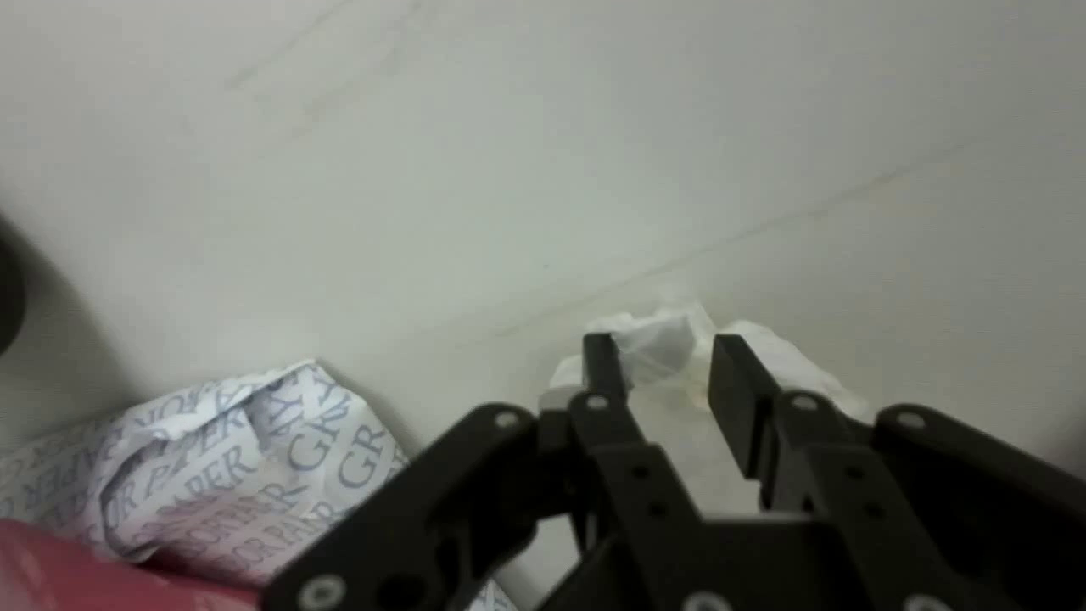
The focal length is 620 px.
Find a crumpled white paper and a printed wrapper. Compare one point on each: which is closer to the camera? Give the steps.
Crumpled white paper: pixel (789, 361), depth ≈ 17.5 cm
Printed wrapper: pixel (255, 468), depth ≈ 19.6 cm
Depths: 17.5 < 19.6
Closer to the camera: crumpled white paper
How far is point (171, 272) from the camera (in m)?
0.211
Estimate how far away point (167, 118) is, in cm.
17.8
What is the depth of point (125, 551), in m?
0.229
